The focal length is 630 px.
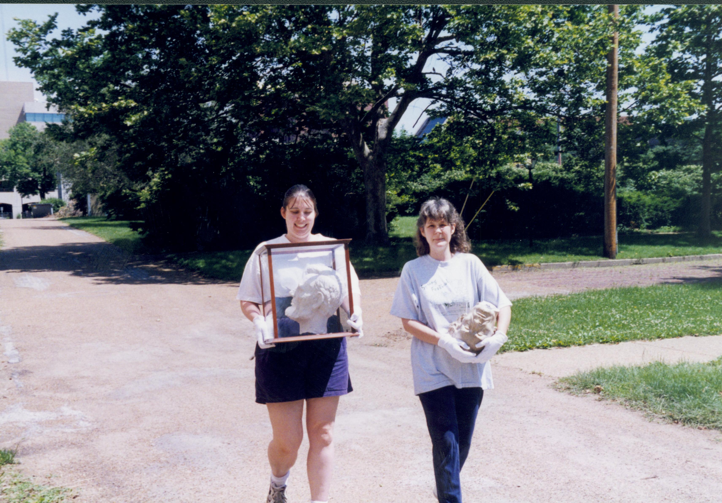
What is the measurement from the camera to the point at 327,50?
15.2 meters

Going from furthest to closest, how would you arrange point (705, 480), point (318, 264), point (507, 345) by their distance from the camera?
point (507, 345) → point (705, 480) → point (318, 264)

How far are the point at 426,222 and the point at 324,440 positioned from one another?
130 centimetres

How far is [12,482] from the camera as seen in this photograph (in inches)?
155

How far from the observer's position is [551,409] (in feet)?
17.9

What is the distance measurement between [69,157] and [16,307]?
32.5 meters

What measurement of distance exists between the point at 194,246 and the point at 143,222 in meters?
2.18

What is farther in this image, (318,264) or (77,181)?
(77,181)

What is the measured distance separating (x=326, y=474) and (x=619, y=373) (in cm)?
398

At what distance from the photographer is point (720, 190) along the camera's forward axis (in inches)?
1064

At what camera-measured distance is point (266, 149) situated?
70.6ft

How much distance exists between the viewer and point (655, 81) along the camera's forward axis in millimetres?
18484

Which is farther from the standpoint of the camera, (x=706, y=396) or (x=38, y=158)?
(x=38, y=158)

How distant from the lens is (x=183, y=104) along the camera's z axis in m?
17.9

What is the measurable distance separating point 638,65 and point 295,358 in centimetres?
1789

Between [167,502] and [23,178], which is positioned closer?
[167,502]

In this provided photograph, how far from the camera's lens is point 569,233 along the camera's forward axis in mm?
26094

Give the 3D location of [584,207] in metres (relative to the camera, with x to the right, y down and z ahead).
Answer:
(9.36, -1.83, 26.19)

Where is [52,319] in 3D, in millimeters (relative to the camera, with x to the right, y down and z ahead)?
(-5009, 1113, 10188)

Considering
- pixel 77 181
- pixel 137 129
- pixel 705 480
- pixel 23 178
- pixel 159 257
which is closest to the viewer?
pixel 705 480

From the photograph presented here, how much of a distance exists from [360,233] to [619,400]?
18591mm

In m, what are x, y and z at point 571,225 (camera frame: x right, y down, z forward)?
(8.75, -1.10, 26.06)

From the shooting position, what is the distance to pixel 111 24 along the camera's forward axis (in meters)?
18.3
